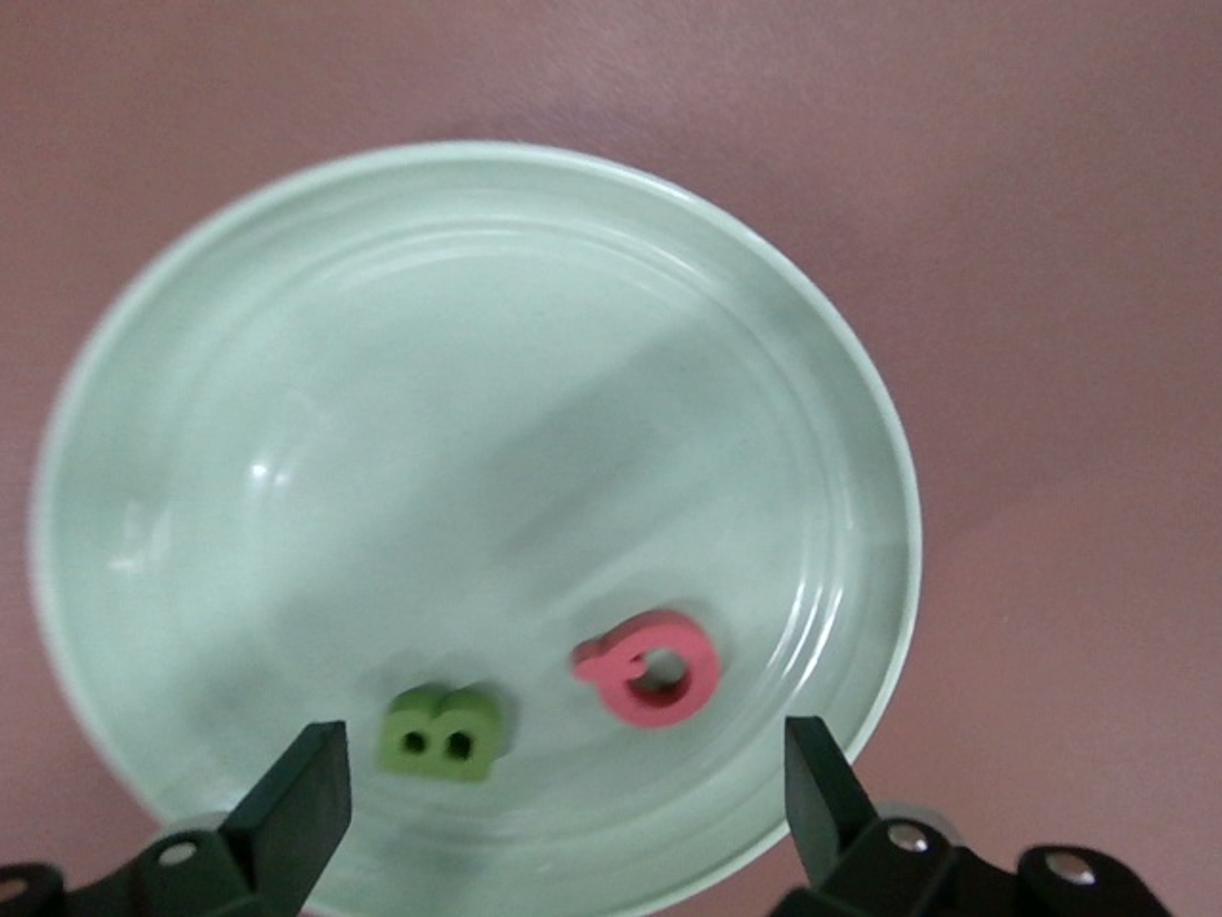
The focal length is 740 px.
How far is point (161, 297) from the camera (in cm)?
14.6
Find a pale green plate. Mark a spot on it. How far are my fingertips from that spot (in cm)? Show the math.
Where the fingertips would meet: pixel (566, 730), depth ≈ 16.4 cm
Pale green plate: pixel (476, 384), depth ≈ 17.6 cm
Forward = object depth − fingertip depth = 17.6 − 16.4 = 1.2 cm
Right of the fingertips ≈ -2.2 cm
Down from the fingertips ≈ -7.8 cm
Distance = √(forward² + right² + down²) = √(1.2² + (-2.2)² + (-7.8)²) = 8.2 cm
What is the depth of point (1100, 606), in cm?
21.0
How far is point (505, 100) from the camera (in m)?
0.162
